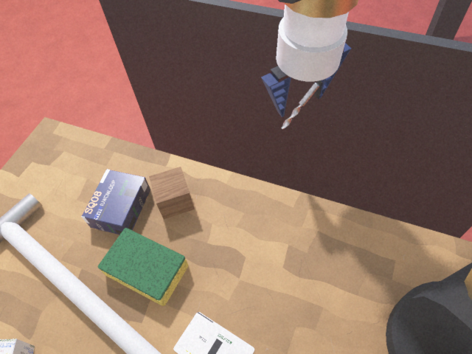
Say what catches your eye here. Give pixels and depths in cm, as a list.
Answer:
- cube [171,192]: 55.4 cm
- card [209,339]: 48.9 cm

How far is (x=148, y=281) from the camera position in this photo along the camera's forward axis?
19.75 inches

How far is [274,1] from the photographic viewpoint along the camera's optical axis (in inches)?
74.41

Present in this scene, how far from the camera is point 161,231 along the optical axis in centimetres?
57.5

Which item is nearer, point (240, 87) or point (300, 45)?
point (300, 45)

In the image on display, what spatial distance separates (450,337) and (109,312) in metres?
0.376

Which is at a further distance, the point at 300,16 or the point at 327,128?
the point at 327,128

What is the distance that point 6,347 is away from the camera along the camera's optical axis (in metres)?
0.455

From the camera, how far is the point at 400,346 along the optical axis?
44.1cm

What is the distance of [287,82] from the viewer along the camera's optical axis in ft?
1.603

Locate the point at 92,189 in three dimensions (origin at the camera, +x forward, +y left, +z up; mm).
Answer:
(623, 226, -19)

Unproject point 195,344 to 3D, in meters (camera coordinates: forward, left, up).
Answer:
(0.487, 0.050, -0.206)

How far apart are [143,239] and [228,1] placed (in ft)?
1.434

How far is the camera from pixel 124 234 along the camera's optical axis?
540 millimetres

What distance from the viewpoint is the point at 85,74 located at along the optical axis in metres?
1.682

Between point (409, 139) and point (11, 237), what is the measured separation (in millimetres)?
709

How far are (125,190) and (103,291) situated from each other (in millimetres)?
142

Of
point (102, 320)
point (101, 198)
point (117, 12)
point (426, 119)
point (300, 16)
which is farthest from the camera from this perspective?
point (117, 12)
